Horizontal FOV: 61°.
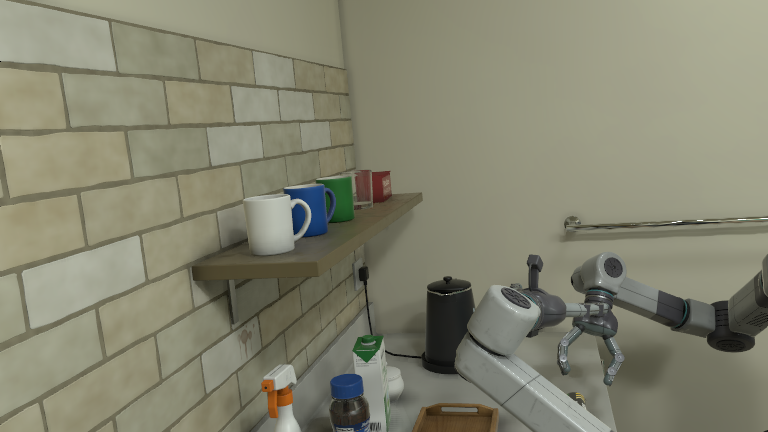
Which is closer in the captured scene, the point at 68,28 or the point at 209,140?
the point at 68,28

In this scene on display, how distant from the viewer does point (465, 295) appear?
169.1cm

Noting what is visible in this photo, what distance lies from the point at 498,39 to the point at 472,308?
2.513 ft

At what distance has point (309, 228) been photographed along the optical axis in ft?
4.047

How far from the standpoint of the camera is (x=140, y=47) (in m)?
0.956

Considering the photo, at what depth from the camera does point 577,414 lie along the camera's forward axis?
33.16 inches

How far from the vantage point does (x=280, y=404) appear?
1075 millimetres

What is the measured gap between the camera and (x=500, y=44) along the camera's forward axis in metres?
1.848

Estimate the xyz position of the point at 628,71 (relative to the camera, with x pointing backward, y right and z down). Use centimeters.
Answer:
(-177.9, 67.2, -39.7)

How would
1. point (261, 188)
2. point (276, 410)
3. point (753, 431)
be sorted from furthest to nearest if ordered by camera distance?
point (753, 431) > point (261, 188) > point (276, 410)

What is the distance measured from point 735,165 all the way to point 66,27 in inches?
64.86

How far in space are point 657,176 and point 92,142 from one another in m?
1.491

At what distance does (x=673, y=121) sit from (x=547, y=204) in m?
0.404

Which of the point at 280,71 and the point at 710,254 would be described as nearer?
the point at 280,71

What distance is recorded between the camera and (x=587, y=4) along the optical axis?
1777mm

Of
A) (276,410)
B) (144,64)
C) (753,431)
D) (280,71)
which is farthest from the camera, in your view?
(753,431)

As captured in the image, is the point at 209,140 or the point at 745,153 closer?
the point at 209,140

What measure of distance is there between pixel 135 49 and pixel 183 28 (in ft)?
0.540

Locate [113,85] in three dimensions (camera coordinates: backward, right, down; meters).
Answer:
(-0.891, -0.372, -0.180)

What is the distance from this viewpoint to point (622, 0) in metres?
1.755

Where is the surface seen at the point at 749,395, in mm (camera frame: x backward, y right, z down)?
(-1835, 1035, 509)

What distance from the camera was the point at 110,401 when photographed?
2.790 feet

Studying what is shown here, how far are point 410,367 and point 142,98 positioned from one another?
1081 millimetres
